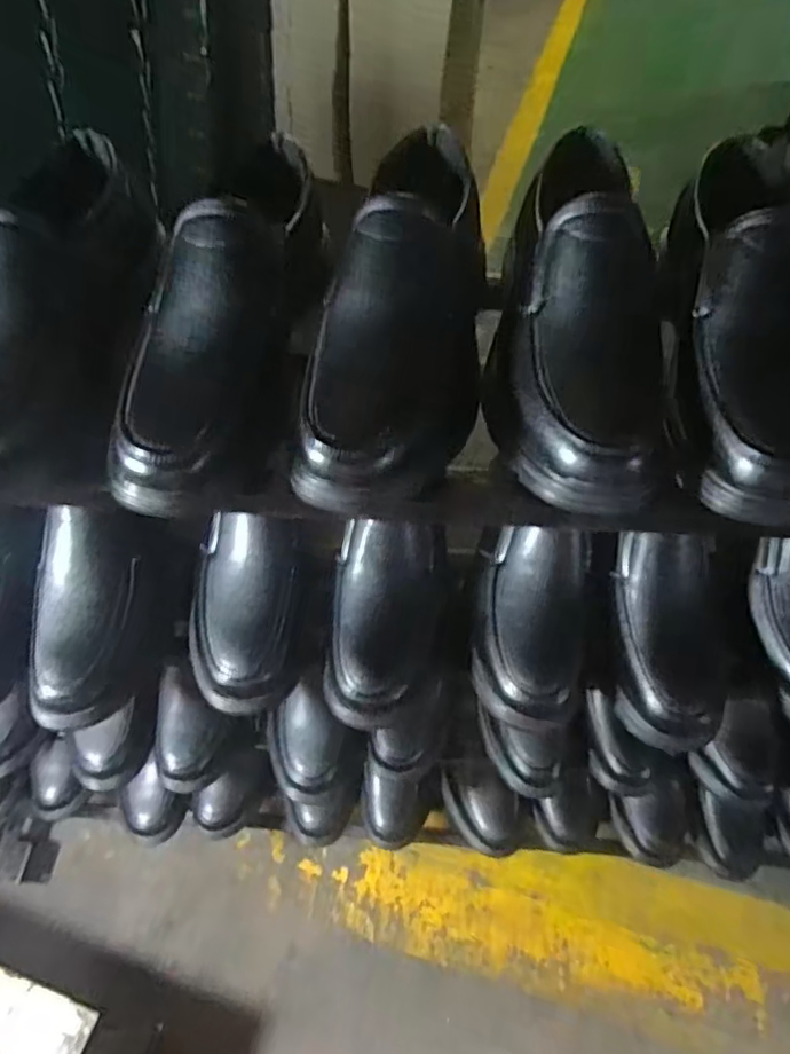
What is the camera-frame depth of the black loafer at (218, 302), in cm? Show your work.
Edges: (283, 135), (165, 516)
Real size parallel to the image plane ≈ 24.4 cm
Size in the image = √((283 - 165)² + (516 - 135)²) = 399 px
Focal length ≈ 670 px
Distance = focal length · real size / size in the image = 670 · 24.4 / 399 = 41.0 cm
